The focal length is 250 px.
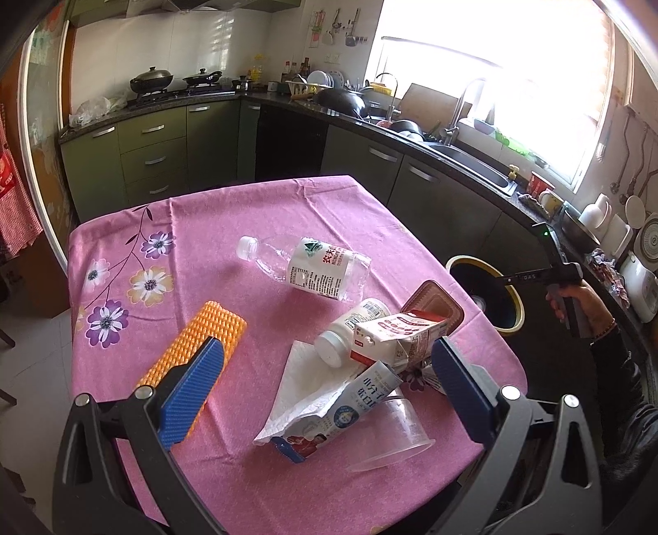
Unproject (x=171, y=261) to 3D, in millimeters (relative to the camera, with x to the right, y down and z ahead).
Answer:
(-226, -11, 319)

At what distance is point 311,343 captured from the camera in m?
0.279

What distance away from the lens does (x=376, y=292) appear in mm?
355

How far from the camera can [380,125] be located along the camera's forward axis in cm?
109.1

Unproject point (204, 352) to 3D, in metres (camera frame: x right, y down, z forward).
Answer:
(-0.050, 0.034, 0.091)

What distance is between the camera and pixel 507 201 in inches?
25.19

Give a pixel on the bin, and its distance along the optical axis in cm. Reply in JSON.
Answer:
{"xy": [516, 325], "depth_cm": 42.0}

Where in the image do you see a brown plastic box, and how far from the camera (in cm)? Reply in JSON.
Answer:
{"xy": [434, 307], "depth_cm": 28.5}

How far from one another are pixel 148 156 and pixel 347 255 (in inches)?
63.36

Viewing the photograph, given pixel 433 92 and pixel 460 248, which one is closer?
pixel 460 248

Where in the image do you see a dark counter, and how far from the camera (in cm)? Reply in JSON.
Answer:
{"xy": [505, 200], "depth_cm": 64.3}

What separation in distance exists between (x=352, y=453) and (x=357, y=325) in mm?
128

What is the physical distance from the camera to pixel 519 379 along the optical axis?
275mm

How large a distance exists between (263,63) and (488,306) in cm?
239.6

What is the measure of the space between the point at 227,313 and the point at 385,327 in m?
0.162

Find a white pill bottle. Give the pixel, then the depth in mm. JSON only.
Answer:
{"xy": [350, 331], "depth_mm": 245}

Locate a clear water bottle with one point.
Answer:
(306,268)

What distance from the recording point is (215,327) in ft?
0.765

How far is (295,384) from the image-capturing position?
0.235 metres

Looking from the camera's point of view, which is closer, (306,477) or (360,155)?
(306,477)

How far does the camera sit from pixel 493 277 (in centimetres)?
56.2

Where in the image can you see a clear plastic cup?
(395, 432)

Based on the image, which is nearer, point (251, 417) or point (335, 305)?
point (251, 417)
